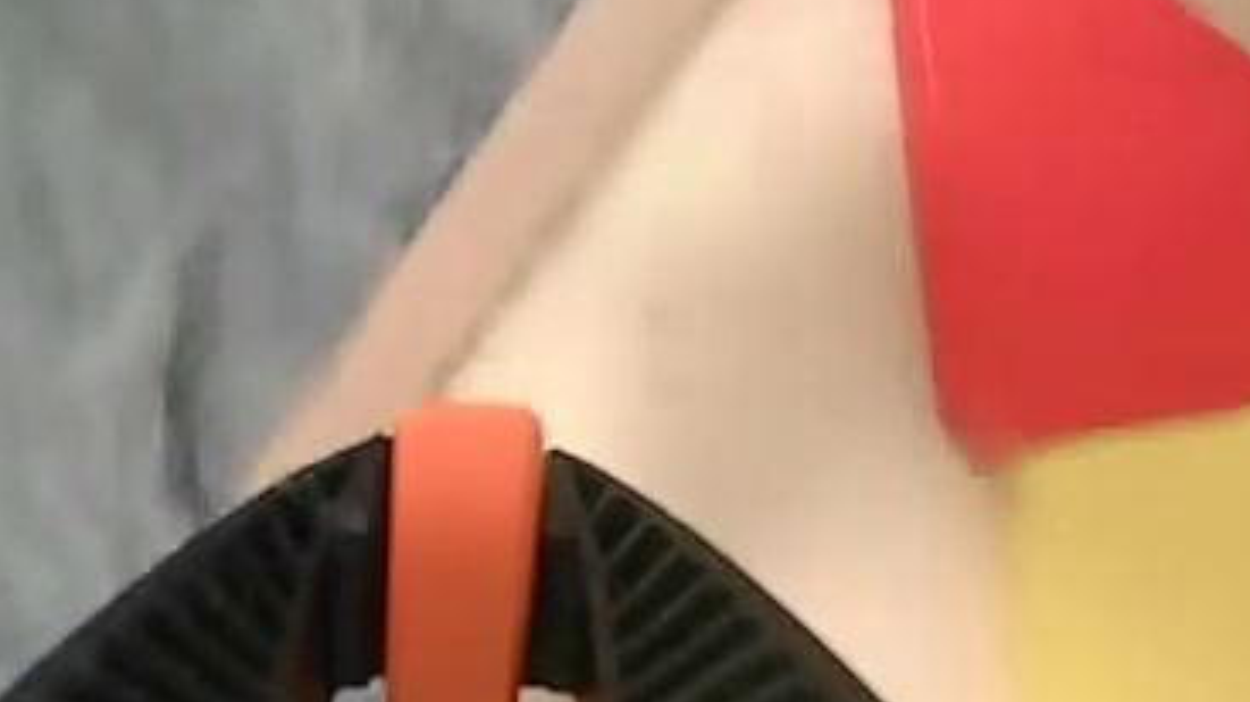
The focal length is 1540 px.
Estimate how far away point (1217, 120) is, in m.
0.156
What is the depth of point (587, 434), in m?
0.168
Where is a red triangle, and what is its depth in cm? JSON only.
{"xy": [1146, 182], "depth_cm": 15.7}
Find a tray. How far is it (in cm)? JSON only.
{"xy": [590, 56], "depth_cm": 15.7}
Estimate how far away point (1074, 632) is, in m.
0.167
